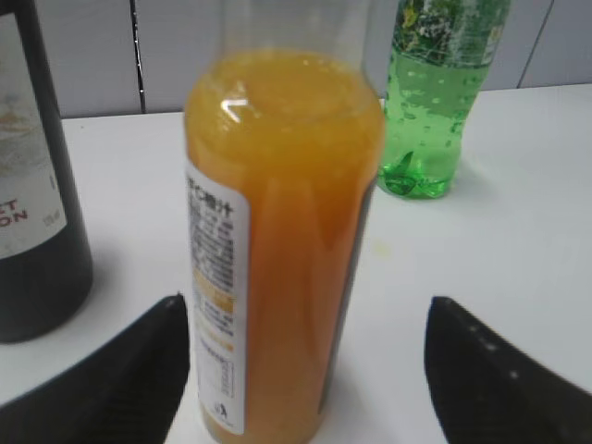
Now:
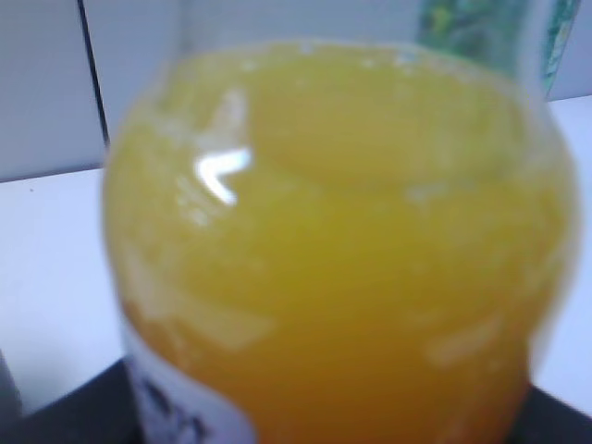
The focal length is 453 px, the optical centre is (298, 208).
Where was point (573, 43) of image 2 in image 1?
[546, 37]
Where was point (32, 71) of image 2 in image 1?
[87, 30]
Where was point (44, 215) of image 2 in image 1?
[92, 147]
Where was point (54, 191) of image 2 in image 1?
[98, 129]
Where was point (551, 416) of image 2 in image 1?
on the gripper
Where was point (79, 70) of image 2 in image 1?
[124, 32]
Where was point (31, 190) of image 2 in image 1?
[80, 127]
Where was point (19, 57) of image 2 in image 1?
[78, 18]
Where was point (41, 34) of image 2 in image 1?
[97, 0]
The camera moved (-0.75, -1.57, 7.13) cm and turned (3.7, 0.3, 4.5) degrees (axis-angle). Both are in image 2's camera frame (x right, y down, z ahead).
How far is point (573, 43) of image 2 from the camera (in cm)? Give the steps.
In image 1: (546, 37)
Lens distortion: small
Corrected for the turn = (546, 37) rotated by (-3.7, -0.3, -4.5) degrees = (525, 52)
Disparity in x = 525 − 573 = -48 px
Pixels from centre = 525 − 298 = 227 px
Depth = (focal length × move right − pixels from centre × move ahead) / disparity = (453 × (-0.75) − 227 × 7.13) / (-48) = (-339.75 − 1618.51) / (-48) = -1958.26 / (-48) = 40.8 cm
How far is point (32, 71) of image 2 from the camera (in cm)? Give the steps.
In image 1: (87, 30)
Lens distortion: small
Corrected for the turn = (87, 30) rotated by (-3.7, -0.3, -4.5) degrees = (77, 79)
Disparity in x = 77 − 32 = 45 px
Pixels from centre = 77 − 298 = -221 px
Depth = (focal length × move right − pixels from centre × move ahead) / disparity = (453 × (-0.75) − (-221) × 7.13) / 45 = (-339.75 − (-1575.73)) / 45 = 1235.98 / 45 = 27.5 cm
